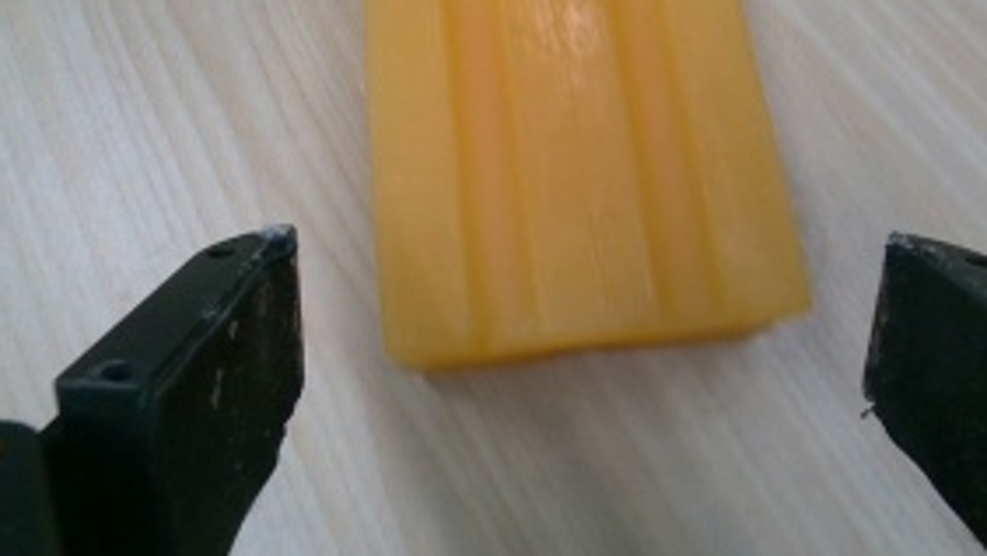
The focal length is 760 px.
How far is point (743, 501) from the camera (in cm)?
14.7
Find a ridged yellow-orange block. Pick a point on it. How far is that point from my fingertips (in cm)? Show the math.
Where the fingertips would meet: pixel (570, 257), depth ≈ 11.2 cm
Ridged yellow-orange block: pixel (586, 222), depth ≈ 13.3 cm
Ahead = object depth - fingertip depth = 13.3 - 11.2 = 2.1 cm
Right of the fingertips ≈ 0.4 cm
Down from the fingertips ≈ -0.5 cm
Straight-line distance = √(ahead² + right² + down²) = √(2.1² + 0.4² + (-0.5)²) = 2.2 cm
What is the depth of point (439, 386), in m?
0.15
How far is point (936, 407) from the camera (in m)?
0.08
